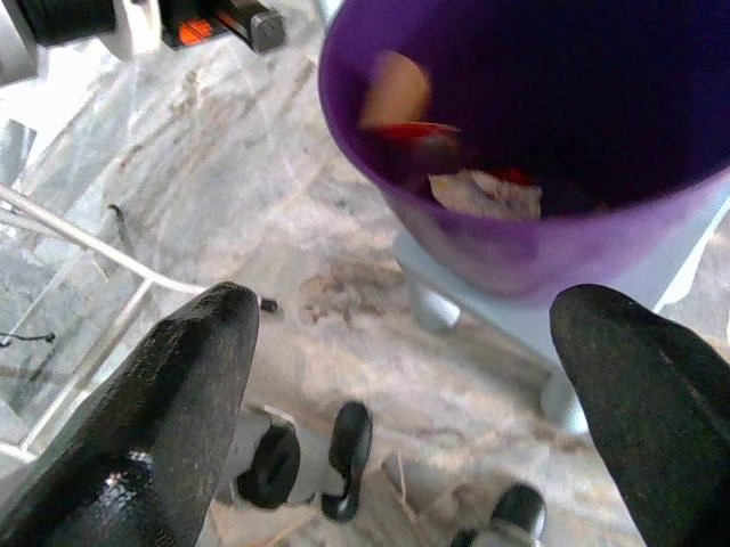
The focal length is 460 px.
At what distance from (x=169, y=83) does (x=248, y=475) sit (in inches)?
47.96

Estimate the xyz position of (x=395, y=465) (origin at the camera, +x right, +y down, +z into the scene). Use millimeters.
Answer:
(50, 314, 739)

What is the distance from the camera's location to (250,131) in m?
1.126

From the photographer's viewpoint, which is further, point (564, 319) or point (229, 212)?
point (229, 212)

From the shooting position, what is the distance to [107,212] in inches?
46.24

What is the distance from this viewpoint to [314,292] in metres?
0.910

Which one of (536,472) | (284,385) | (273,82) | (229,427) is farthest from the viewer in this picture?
(273,82)

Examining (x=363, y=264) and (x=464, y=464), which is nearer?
(x=464, y=464)

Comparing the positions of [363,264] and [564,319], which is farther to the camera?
[363,264]

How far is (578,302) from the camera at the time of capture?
0.092 metres

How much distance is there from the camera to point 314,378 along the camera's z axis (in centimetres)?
84.3

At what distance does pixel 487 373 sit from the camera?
2.438 feet

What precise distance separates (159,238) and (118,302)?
17.2 cm

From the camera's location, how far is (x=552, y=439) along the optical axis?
678 mm

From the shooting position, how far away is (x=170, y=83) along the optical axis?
1.293 m

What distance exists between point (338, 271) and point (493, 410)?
38.2 cm

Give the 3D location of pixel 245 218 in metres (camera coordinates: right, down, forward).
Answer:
(-0.264, -0.116, 1.031)

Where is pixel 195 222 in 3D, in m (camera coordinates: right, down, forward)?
(-0.392, -0.110, 1.072)

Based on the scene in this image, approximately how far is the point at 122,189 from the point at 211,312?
1277 mm

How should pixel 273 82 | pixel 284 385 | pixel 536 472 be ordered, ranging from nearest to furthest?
1. pixel 536 472
2. pixel 284 385
3. pixel 273 82

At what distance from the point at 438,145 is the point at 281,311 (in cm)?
54.1

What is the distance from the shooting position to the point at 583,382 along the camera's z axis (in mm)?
91

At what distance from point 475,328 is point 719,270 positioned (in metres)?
0.383
